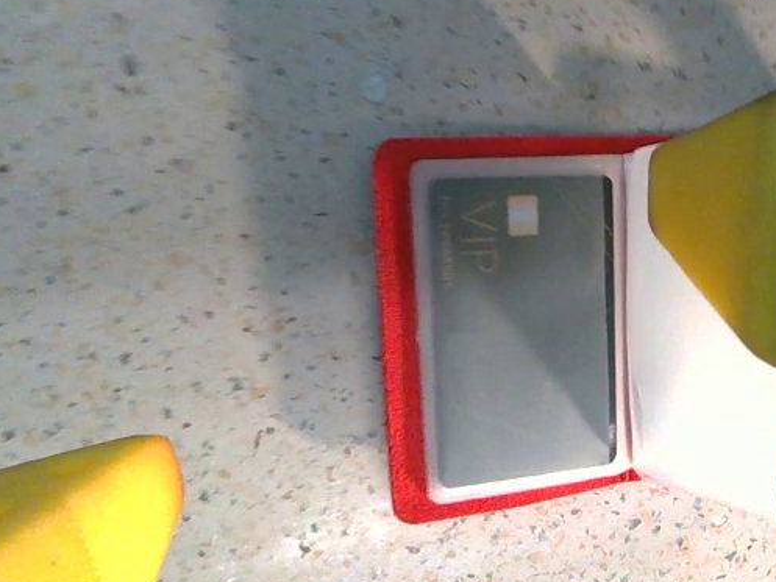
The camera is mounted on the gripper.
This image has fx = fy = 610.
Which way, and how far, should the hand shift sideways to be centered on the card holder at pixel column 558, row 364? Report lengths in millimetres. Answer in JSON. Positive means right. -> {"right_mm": 23}
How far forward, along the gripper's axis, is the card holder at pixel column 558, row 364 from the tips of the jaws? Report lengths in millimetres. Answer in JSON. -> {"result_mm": 73}
